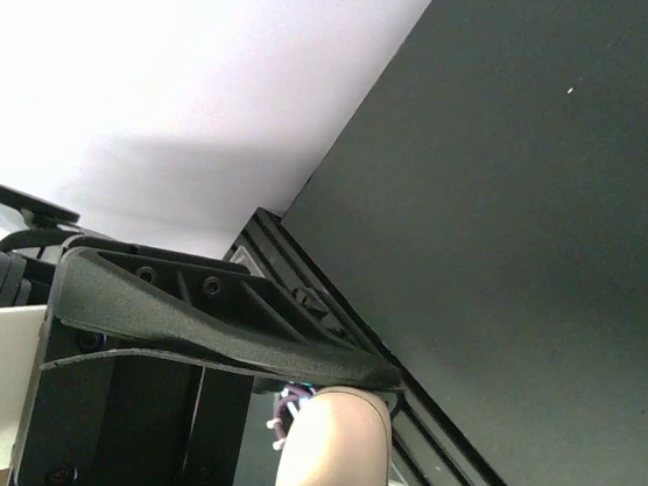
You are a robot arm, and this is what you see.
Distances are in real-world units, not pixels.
- the point at (296,72) distance from the point at (245,308): 56.5 cm
- far object the point at (296,72) vs the point at (641,444): the point at (296,72)
- distance camera to the point at (245,308): 16.7 cm
- the point at (410,13) rearward offset from the point at (311,455): 58.0 cm
- the point at (410,13) / the point at (641,444) distance: 58.7 cm
